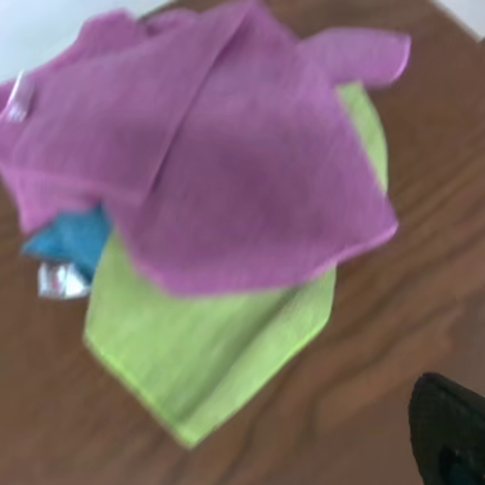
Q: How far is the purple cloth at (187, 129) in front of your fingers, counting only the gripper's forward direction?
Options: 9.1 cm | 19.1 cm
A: 19.1 cm
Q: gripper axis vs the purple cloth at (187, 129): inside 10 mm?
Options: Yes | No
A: No
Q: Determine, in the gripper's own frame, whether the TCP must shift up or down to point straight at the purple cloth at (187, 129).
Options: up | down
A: up
